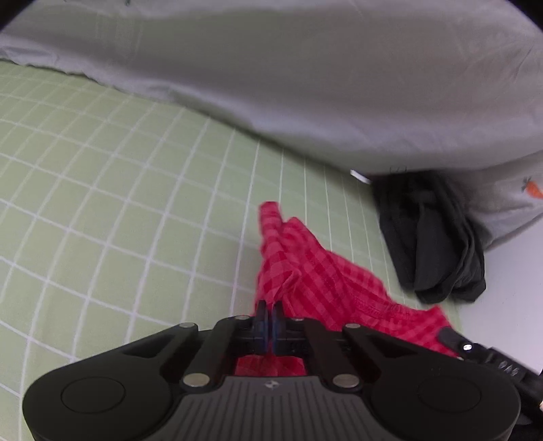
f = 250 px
[request] Depth estimate for the surface at (379, 121), please. Measure in mm.
[reply] 287 millimetres
[request] depth from camera for the surface at (142, 349)
Measure in mm.
[reply] 73 millimetres
[request] In terms of depth, which comes first from the camera: the surface at (130, 104) or the surface at (384, 121)?
[reply] the surface at (130, 104)
[request] Can you tell how far the surface at (168, 343) is from the camera? Measure in mm.
[reply] 80 millimetres
